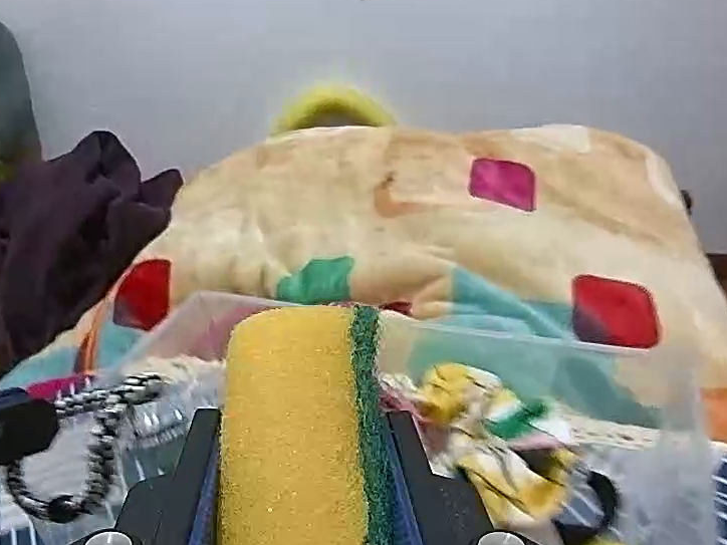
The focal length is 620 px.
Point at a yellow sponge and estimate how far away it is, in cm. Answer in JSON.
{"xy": [300, 515], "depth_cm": 9.5}
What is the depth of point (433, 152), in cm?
77.7
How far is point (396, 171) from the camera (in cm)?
75.8
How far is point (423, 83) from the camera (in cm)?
145.3
